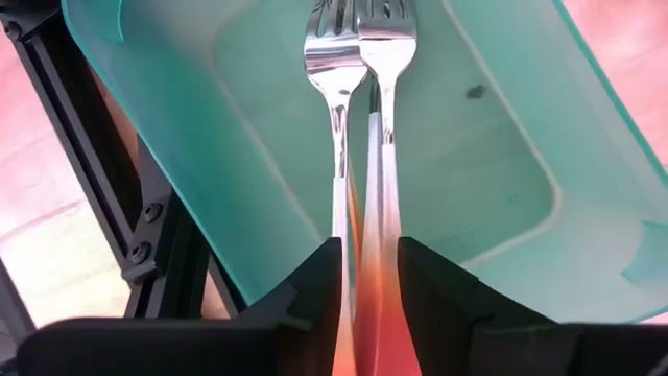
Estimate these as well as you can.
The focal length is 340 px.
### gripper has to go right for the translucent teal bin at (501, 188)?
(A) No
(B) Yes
B

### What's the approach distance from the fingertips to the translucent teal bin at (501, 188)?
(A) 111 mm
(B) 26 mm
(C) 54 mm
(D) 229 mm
C

